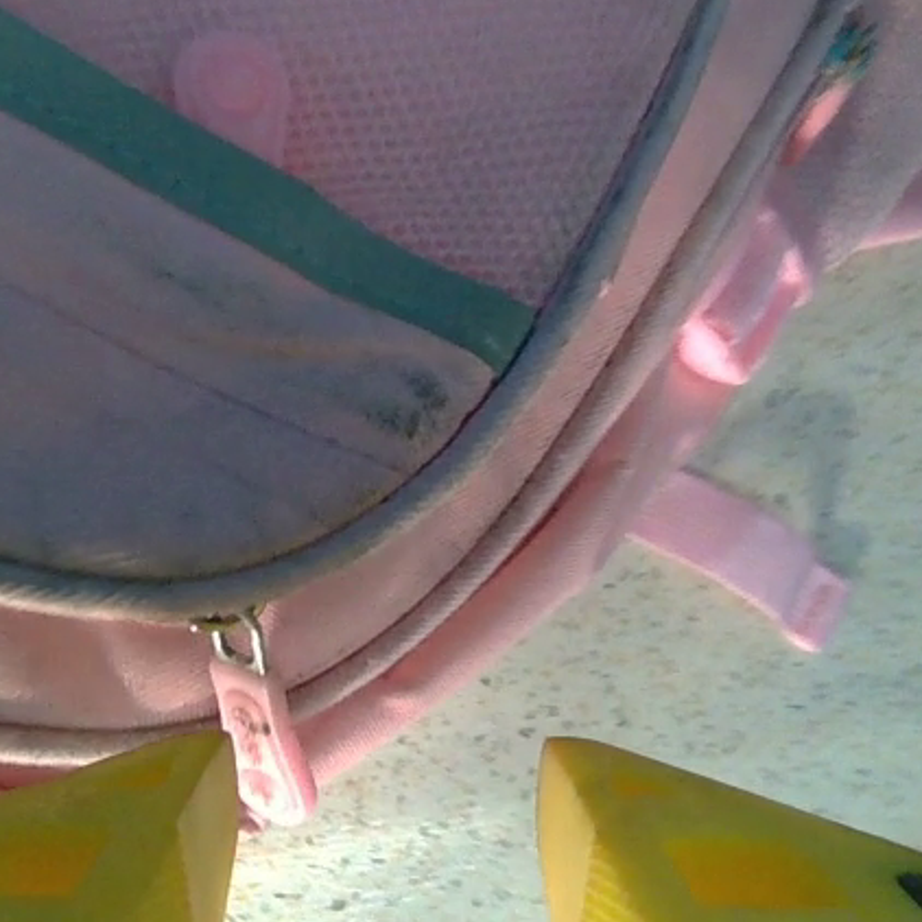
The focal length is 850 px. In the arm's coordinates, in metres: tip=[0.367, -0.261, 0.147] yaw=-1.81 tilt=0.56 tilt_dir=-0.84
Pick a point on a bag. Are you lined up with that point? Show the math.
Bag: at (285, 204)
Going straight down, the gripper lands at: (309, 695)
Offset right in the picture ≈ -0.009 m
Offset up in the picture ≈ 0.065 m
Picture right, in the arm's axes = (cos(yaw), sin(yaw)) = (cos(-1.81), sin(-1.81)) = (-0.237, -0.972)
Picture up, in the arm's axes = (-sin(yaw), cos(yaw)) = (0.972, -0.237)
Move = offset right × picture right + offset up × picture up = -0.009 × (-0.237, -0.972) + 0.065 × (0.972, -0.237) = (0.065, -0.007) m
Target = tip + move = (0.367, -0.261) + (0.065, -0.007) = (0.432, -0.268) m
Distance to move = √(0.065² + (-0.007)²) = 0.065 m
Lined up (within 0.02 m)? 0.065 ≥ 0.02, so no
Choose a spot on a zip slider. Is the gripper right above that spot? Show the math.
Zip slider: at (276, 776)
Going straight down, the gripper lands at: (309, 695)
Offset right in the picture ≈ -0.006 m
Offset up in the picture ≈ -0.008 m
Picture right, in the arm's axes = (cos(yaw), sin(yaw)) = (cos(-1.81), sin(-1.81)) = (-0.237, -0.972)
Picture up, in the arm's axes = (-sin(yaw), cos(yaw)) = (0.972, -0.237)
Move = offset right × picture right + offset up × picture up = -0.006 × (-0.237, -0.972) + (-0.008) × (0.972, -0.237) = (-0.006, 0.008) m
Target = tip + move = (0.367, -0.261) + (-0.006, 0.008) = (0.361, -0.253) m
Distance to move = √((-0.006)² + 0.008²) = 0.010 m
Lined up (within 0.02 m)? 0.010 < 0.02, so yes
